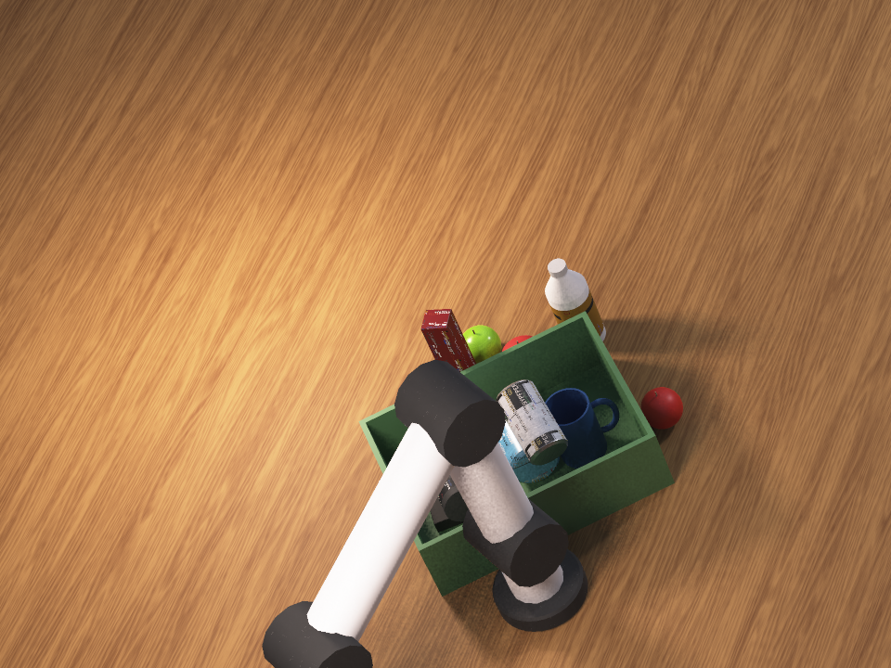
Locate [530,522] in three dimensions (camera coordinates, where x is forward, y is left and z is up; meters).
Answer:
(4.523, -0.125, -0.278)

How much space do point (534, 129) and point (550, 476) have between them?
30.85 inches

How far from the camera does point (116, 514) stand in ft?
16.63

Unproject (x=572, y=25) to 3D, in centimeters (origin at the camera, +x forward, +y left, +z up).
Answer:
(550.7, -22.7, 55.2)

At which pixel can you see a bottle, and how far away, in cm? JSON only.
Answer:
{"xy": [571, 295], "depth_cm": 489.8}

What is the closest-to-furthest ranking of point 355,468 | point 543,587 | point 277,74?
point 543,587
point 355,468
point 277,74

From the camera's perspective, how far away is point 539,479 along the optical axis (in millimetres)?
4827

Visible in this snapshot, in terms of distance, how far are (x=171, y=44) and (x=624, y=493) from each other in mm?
1555

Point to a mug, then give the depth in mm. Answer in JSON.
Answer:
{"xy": [580, 425], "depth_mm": 4757}

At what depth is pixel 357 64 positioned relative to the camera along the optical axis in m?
5.61

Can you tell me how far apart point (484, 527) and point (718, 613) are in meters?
0.38

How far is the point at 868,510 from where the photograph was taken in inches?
181.54

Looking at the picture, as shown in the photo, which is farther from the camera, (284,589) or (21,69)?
(21,69)

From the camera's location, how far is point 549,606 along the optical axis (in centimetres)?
463.0

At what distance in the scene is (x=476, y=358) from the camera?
5.00m

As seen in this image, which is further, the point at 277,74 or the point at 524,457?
the point at 277,74

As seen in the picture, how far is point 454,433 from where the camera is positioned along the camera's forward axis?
4.30 meters

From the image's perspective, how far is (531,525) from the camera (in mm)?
4517

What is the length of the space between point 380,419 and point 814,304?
2.351ft
